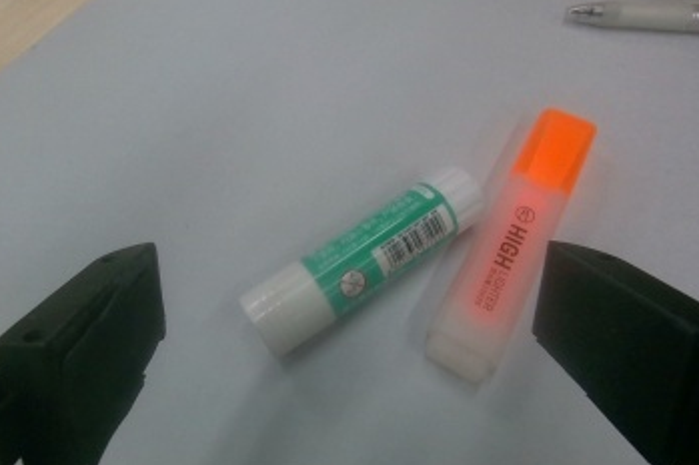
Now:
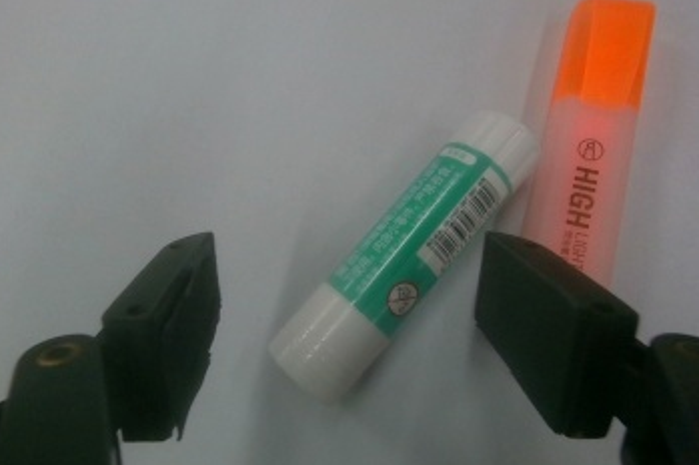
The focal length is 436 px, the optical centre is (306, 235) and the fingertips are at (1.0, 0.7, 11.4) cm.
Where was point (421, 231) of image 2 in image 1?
[380, 237]
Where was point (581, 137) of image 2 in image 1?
[521, 204]
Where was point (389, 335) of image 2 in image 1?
[337, 312]
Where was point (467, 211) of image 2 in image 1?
[418, 232]
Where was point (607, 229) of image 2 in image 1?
[525, 274]
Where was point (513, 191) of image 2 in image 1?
[460, 230]
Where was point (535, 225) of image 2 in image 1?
[470, 259]
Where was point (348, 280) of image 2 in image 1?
[315, 260]
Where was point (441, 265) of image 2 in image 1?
[389, 268]
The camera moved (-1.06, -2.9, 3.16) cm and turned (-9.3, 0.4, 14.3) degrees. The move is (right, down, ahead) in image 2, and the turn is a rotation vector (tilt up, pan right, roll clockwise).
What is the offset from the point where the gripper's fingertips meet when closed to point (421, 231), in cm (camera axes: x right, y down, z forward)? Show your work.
Same point in image 1: (380, 237)
Lens distortion: small
With the camera's turn undone = (380, 237) rotated by (9.3, -0.4, -14.3) degrees = (367, 148)
Disparity in y = 148 - 231 = -83 px
Pixels from centre = 148 - 235 = -87 px
Depth = (focal length · move down - pixels from centre · move ahead) / disparity = (436 · (-2.9) - (-87) · 3.16) / (-83) = (-1264.4 - (-274.92)) / (-83) = -989.48 / (-83) = 11.9 cm
Right of the camera = (x - centre x) · depth / focal length = (421 - 306) · 11.9 / 436 = 3.1 cm
Down from the camera = (y - centre y) · depth / focal length = (231 - 235) · 11.9 / 436 = -0.1 cm
From the fingertips = (right, down, depth) - fingertips = (3.1, -0.1, 11.9) - (1.0, 0.7, 11.4) = (2.1, -0.8, 0.5) cm
Between the fingers? maybe
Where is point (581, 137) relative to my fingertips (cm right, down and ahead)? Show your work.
Same point in image 1: (521, 204)
Lens distortion: small
With the camera's turn undone = (521, 204) rotated by (9.3, -0.4, -14.3) degrees = (501, 78)
Disparity in x = 501 - 581 = -80 px
Pixels from centre = 501 - 306 = 195 px
Depth = (focal length · move right - pixels from centre · move ahead) / disparity = (436 · (-1.06) - 195 · 3.16) / (-80) = (-462.16 - 616.2) / (-80) = -1078.36 / (-80) = 13.5 cm
Right of the camera = (x - centre x) · depth / focal length = (581 - 306) · 13.5 / 436 = 8.5 cm
Down from the camera = (y - centre y) · depth / focal length = (137 - 235) · 13.5 / 436 = -3.0 cm
From the fingertips = (right, down, depth) - fingertips = (8.5, -3.0, 13.5) - (1.0, 0.7, 11.4) = (7.5, -3.7, 2.1) cm
Between the fingers? no
